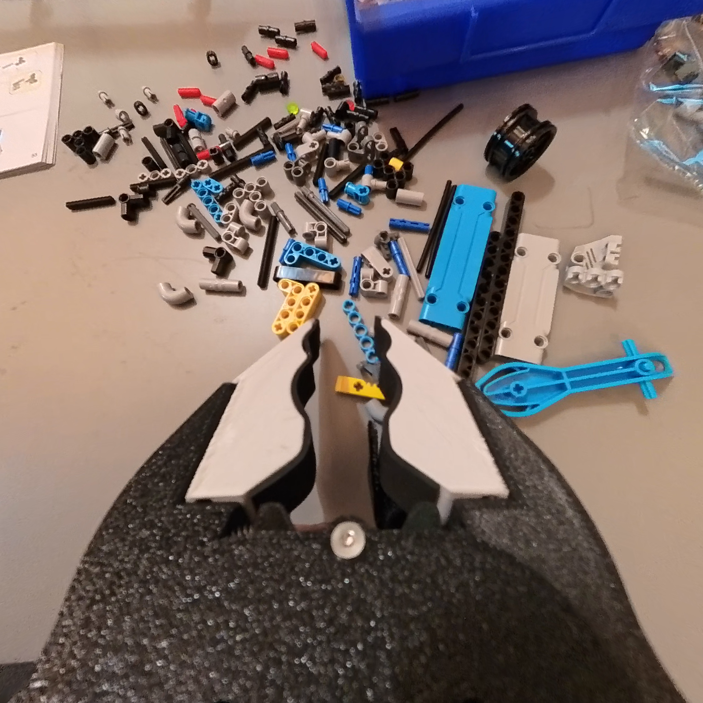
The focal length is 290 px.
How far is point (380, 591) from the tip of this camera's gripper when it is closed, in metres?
0.119

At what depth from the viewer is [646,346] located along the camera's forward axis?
0.151m

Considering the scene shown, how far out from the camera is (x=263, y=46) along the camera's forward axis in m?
0.227

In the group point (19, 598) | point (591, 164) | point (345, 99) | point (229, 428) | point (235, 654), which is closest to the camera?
point (235, 654)

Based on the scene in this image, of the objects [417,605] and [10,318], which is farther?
[10,318]

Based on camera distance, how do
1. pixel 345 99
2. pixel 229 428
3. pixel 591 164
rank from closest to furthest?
pixel 229 428 → pixel 591 164 → pixel 345 99

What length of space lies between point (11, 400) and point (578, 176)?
1.175 ft

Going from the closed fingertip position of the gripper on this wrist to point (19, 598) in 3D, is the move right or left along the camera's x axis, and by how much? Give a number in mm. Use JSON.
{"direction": "left", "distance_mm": 159}

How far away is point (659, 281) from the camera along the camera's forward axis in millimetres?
159

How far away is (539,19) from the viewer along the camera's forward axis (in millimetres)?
159

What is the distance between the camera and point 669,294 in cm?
15.7

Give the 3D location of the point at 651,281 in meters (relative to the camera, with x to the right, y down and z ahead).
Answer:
(0.162, -0.038, 0.159)

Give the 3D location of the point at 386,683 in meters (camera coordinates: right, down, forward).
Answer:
(0.004, 0.042, 0.038)

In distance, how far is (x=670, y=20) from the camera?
18.5cm

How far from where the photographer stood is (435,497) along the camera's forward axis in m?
0.064

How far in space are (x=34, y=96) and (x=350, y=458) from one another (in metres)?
0.358

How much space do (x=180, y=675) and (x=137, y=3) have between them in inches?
16.86

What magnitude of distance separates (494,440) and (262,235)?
0.173 meters

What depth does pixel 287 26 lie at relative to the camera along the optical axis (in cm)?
23.0

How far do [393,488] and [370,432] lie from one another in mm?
76

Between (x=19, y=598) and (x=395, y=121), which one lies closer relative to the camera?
(x=19, y=598)

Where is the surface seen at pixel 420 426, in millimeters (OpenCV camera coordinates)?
(18, 20, 78)

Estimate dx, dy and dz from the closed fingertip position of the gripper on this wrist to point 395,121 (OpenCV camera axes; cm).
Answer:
(3.1, -14.1, 4.7)

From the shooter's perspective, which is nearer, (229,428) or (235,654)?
(235,654)

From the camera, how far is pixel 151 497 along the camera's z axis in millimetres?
62

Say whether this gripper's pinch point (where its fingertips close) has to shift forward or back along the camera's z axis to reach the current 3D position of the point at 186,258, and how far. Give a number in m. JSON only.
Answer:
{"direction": "forward", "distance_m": 0.033}
